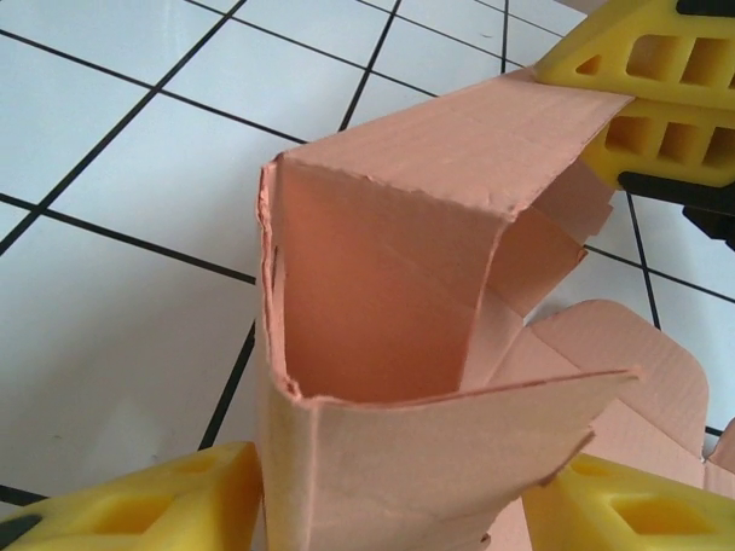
How far are the fingers' ends from the paper box at (387, 242)? Around 50 millimeters
